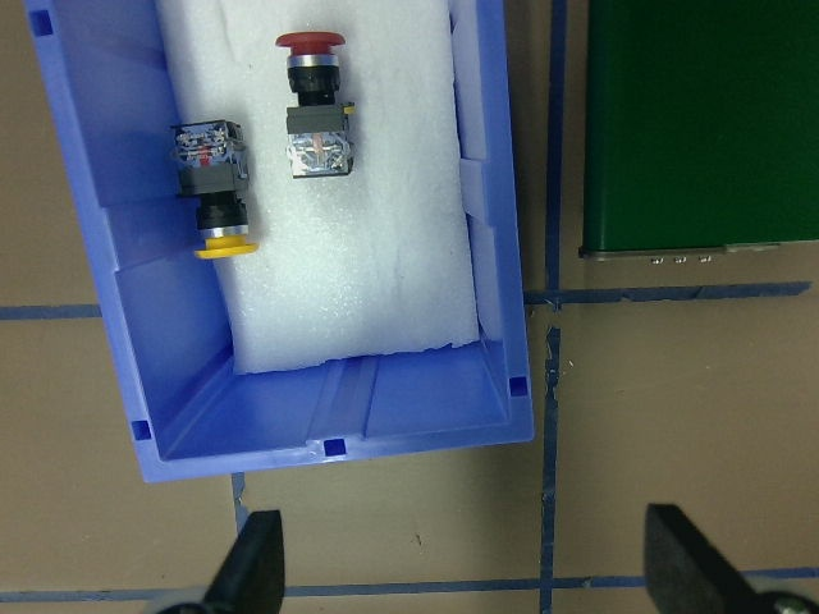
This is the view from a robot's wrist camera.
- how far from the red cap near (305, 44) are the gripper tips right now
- 0.276 m
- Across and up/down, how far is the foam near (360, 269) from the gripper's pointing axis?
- 0.047 m left / 0.059 m up
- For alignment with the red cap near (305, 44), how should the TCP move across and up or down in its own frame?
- 0.073 m left / 0.187 m up
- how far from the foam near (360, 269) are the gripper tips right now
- 0.247 m
